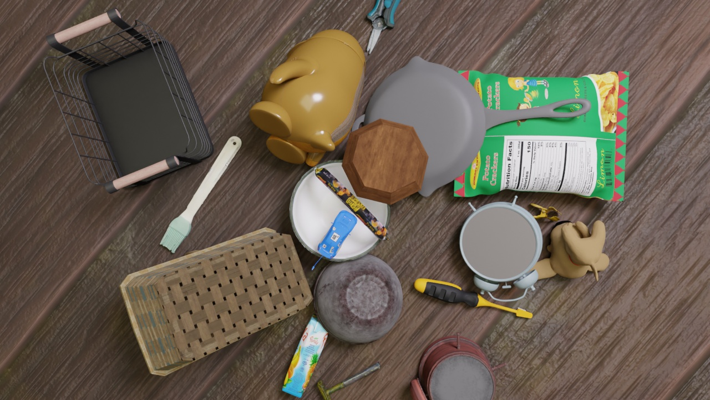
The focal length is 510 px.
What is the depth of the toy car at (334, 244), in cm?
73.3
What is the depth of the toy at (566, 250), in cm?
77.9
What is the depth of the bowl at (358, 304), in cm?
78.3
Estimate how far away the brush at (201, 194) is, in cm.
83.8
